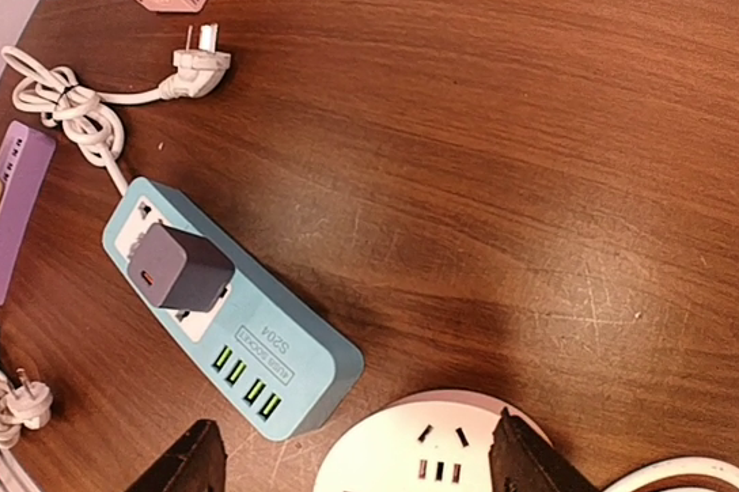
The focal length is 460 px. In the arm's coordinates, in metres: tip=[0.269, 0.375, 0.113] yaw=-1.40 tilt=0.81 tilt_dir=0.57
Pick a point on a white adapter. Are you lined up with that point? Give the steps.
White adapter: pixel (412, 466)
Where the gripper would land if it went straight down: (432, 406)
Error right in the picture ≈ -0.008 m
Error up in the picture ≈ -0.024 m
Picture right, in the arm's axes = (cos(yaw), sin(yaw)) = (cos(-1.40), sin(-1.40)) = (0.170, -0.985)
Picture up, in the arm's axes = (-sin(yaw), cos(yaw)) = (0.985, 0.170)
Move = error right × picture right + error up × picture up = -0.008 × (0.170, -0.985) + (-0.024) × (0.985, 0.170) = (-0.025, 0.004) m
Goal = tip + move = (0.269, 0.375) + (-0.025, 0.004) = (0.244, 0.379) m
Distance to move = √((-0.025)² + 0.004²) = 0.025 m
Lined up (within 0.02 m)? 0.025 ≥ 0.02, so no
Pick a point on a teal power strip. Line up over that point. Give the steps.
Teal power strip: pixel (279, 362)
Where the gripper would land if it went straight down: (432, 406)
Error right in the picture ≈ -0.062 m
Error up in the picture ≈ 0.017 m
Picture right, in the arm's axes = (cos(yaw), sin(yaw)) = (cos(-1.40), sin(-1.40)) = (0.170, -0.985)
Picture up, in the arm's axes = (-sin(yaw), cos(yaw)) = (0.985, 0.170)
Move = error right × picture right + error up × picture up = -0.062 × (0.170, -0.985) + 0.017 × (0.985, 0.170) = (0.006, 0.064) m
Goal = tip + move = (0.269, 0.375) + (0.006, 0.064) = (0.275, 0.439) m
Distance to move = √(0.006² + 0.064²) = 0.064 m
Lined up before moving (within 0.02 m)? 0.064 ≥ 0.02, so no
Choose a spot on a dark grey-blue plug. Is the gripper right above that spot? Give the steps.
Dark grey-blue plug: pixel (178, 269)
Where the gripper would land if it went straight down: (432, 406)
Error right in the picture ≈ -0.087 m
Error up in the picture ≈ 0.052 m
Picture right, in the arm's axes = (cos(yaw), sin(yaw)) = (cos(-1.40), sin(-1.40)) = (0.170, -0.985)
Picture up, in the arm's axes = (-sin(yaw), cos(yaw)) = (0.985, 0.170)
Move = error right × picture right + error up × picture up = -0.087 × (0.170, -0.985) + 0.052 × (0.985, 0.170) = (0.036, 0.095) m
Goal = tip + move = (0.269, 0.375) + (0.036, 0.095) = (0.305, 0.470) m
Distance to move = √(0.036² + 0.095²) = 0.102 m
Lined up (within 0.02 m)? 0.102 ≥ 0.02, so no
